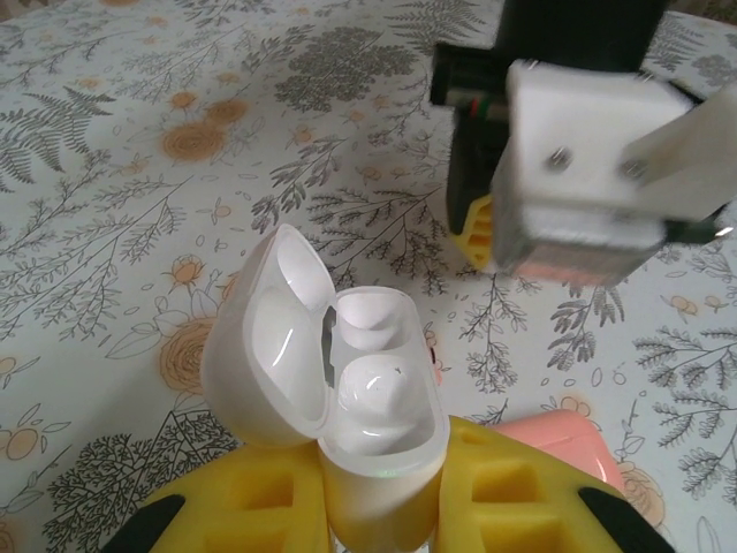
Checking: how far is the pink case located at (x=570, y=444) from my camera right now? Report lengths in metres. ~0.182 metres
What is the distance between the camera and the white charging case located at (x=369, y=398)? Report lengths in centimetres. ~7.7 centimetres
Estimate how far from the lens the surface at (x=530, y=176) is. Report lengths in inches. ~4.7 inches
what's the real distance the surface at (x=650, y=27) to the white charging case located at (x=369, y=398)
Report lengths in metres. ~0.161 metres
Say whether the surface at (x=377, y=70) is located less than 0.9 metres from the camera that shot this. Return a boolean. true
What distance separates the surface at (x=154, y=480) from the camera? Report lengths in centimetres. ~18.0 centimetres
